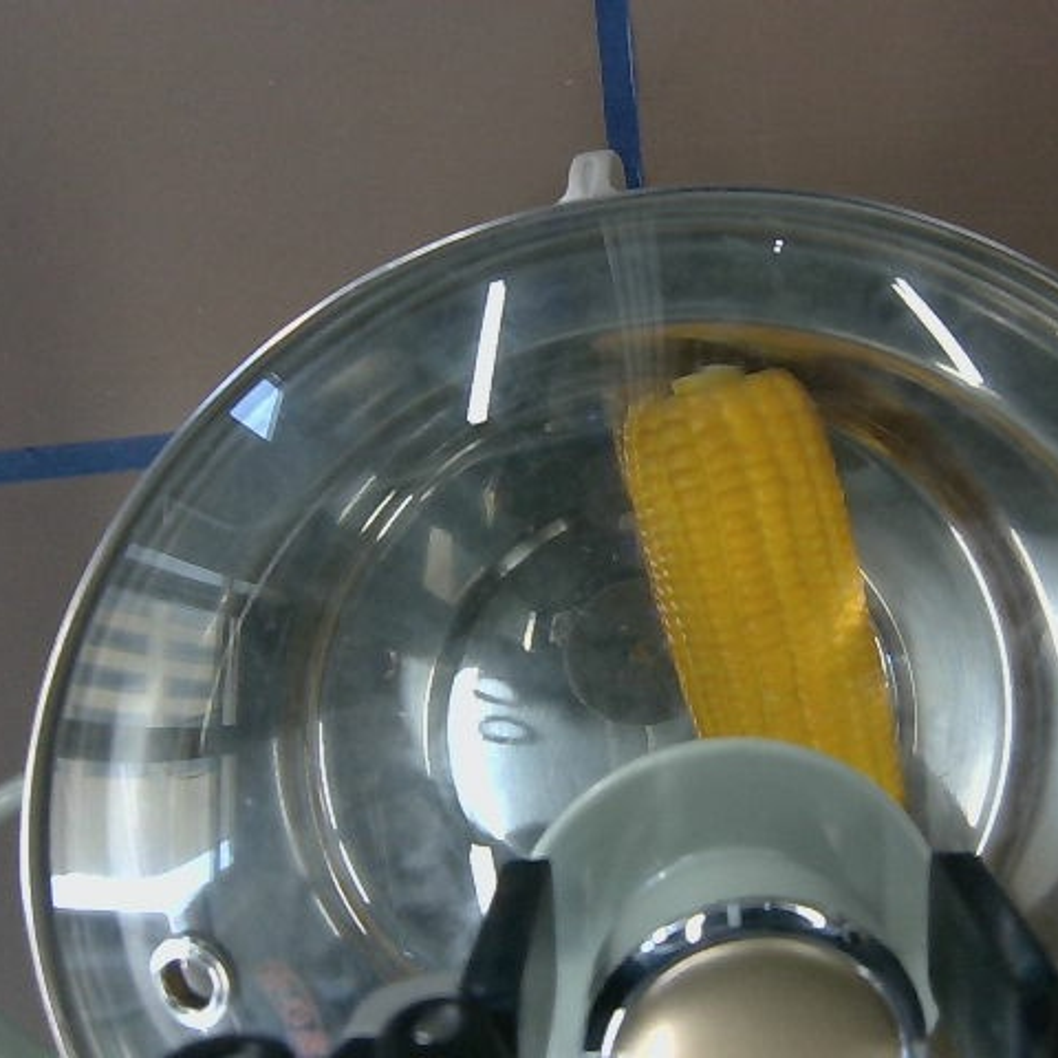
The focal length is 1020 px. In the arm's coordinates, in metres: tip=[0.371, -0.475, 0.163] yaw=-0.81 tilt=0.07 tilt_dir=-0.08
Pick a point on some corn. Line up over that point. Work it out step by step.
Corn: pixel (728, 461)
Where the gripper would land: (739, 905)
Error right in the image ≈ 0.006 m
Error up in the image ≈ 0.070 m
Image right, in the arm's axes = (cos(yaw), sin(yaw)) = (cos(-0.81), sin(-0.81)) = (0.689, -0.724)
Image up, in the arm's axes = (-sin(yaw), cos(yaw)) = (0.724, 0.689)
Move = error right × image right + error up × image up = 0.006 × (0.689, -0.724) + 0.070 × (0.724, 0.689) = (0.055, 0.044) m
Goal = tip + move = (0.371, -0.475) + (0.055, 0.044) = (0.426, -0.431) m
Distance to move = √(0.055² + 0.044²) = 0.070 m
Lined up before moving (within 0.02 m)? 0.070 ≥ 0.02, so no
